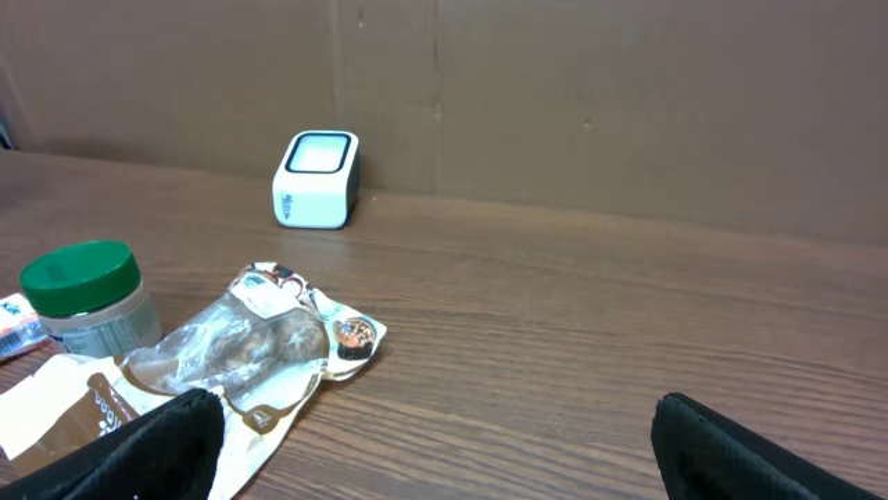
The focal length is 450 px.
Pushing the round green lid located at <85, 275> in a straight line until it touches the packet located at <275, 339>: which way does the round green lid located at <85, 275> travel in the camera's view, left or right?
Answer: right
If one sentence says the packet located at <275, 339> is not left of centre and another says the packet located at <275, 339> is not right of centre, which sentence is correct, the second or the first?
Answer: the second
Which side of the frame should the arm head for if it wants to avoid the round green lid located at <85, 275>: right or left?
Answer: right
